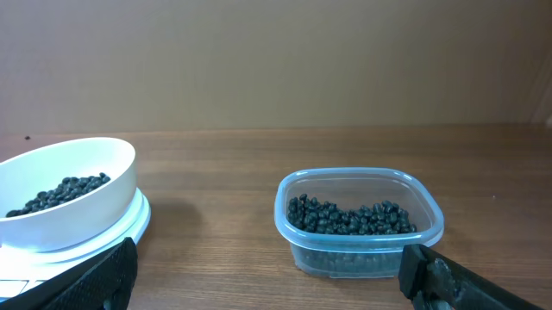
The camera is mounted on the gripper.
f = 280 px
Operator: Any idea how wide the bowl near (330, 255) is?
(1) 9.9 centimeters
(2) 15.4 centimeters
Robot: 2
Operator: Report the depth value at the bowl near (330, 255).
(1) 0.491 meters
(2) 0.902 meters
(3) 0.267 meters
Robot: 3
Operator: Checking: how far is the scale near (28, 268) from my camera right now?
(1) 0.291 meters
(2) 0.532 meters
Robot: 1
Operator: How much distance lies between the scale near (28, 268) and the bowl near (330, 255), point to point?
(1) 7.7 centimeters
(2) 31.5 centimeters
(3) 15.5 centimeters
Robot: 2
